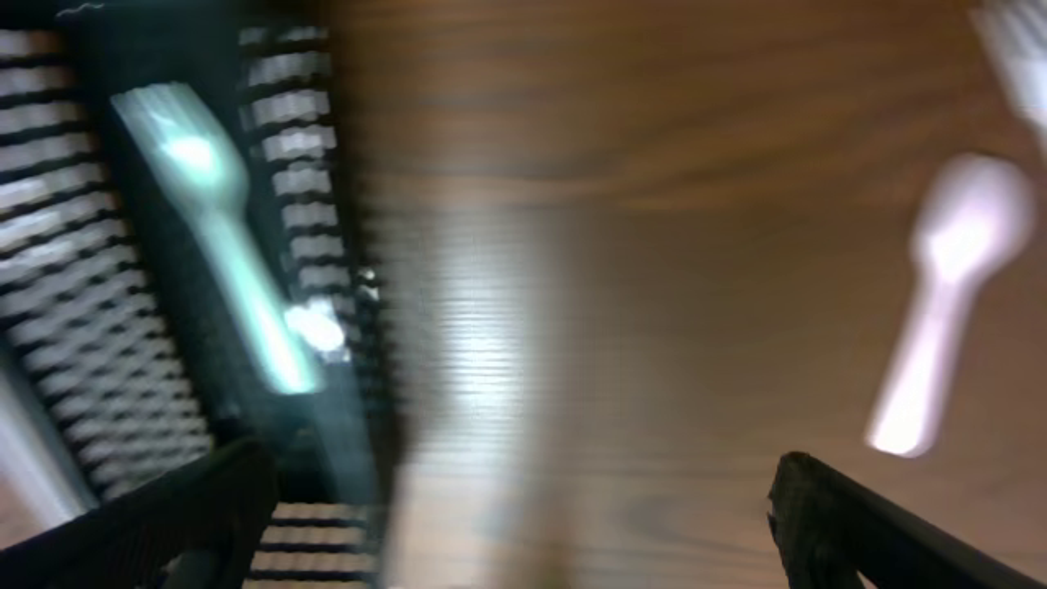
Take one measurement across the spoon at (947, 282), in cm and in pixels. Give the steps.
Real size: about 15.6 cm
Opposite edges: (871, 444), (1005, 162)
Size in the image = sqrt((1005 - 871)^2 + (444 - 162)^2) = 312 px
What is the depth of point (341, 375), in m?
0.279
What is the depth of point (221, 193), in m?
0.242
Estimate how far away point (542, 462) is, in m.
0.312
